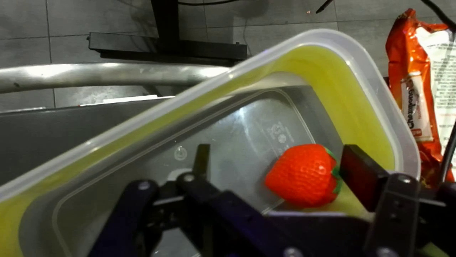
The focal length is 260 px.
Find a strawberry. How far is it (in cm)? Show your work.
Location: (303, 177)
Endpoints: (281, 156), (336, 196)
Size in pixels = √((336 - 281)² + (196 - 156)²) = 68 px
Actual size ≈ 4.2 cm
Depth = focal length × actual size / size in pixels = 260 × 4.2 / 68 = 16.1 cm
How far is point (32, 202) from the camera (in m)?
0.171
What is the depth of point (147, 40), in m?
0.931
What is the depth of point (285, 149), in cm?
20.5
